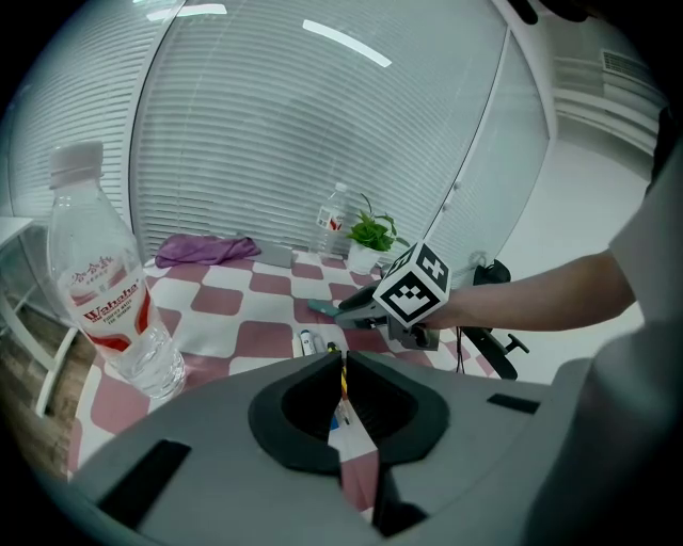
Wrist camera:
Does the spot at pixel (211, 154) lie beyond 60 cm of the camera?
nope
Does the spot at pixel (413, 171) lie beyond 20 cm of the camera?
yep
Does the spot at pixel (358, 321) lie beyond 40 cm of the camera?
nope
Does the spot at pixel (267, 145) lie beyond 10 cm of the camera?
yep
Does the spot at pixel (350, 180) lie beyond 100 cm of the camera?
nope
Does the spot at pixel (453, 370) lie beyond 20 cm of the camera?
yep
